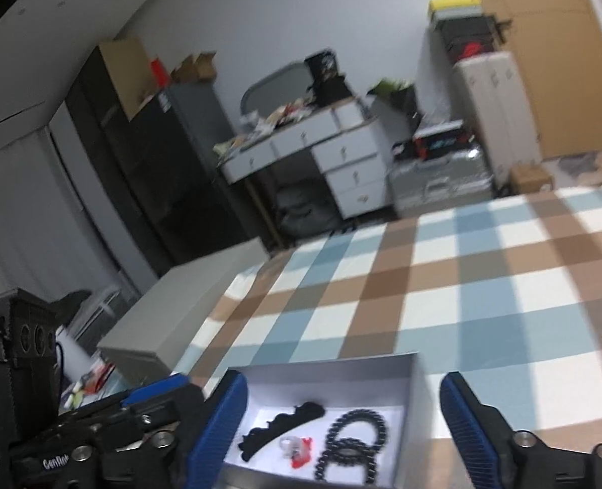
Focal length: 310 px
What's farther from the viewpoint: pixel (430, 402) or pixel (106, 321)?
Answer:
pixel (106, 321)
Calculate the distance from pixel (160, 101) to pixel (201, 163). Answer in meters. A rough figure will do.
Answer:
0.6 metres
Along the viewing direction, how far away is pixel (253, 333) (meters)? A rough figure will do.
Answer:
0.4 metres
